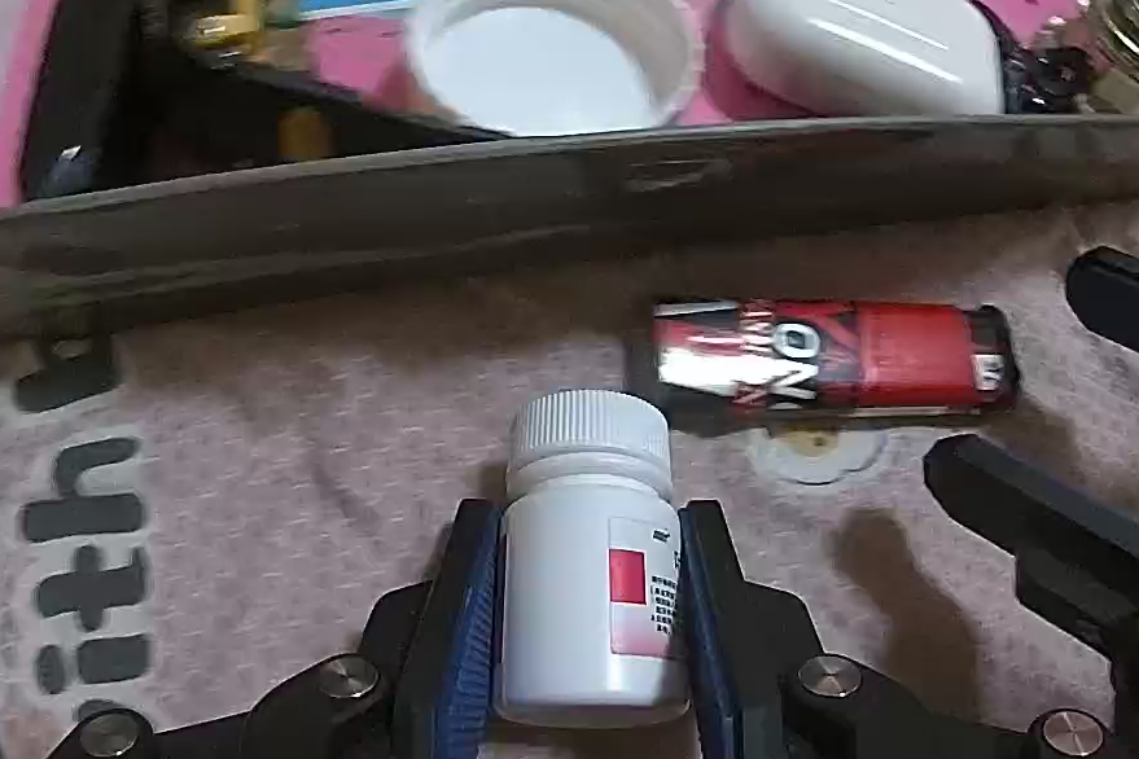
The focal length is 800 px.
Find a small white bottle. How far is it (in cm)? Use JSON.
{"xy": [592, 571], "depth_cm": 10.0}
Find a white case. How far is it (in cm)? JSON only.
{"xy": [855, 31], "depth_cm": 13.9}
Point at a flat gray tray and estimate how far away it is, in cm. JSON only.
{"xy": [557, 200], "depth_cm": 11.8}
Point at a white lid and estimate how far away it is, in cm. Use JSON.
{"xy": [553, 52], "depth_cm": 14.5}
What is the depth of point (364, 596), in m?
0.115
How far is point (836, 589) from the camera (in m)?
0.131
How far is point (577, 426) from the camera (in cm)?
11.6
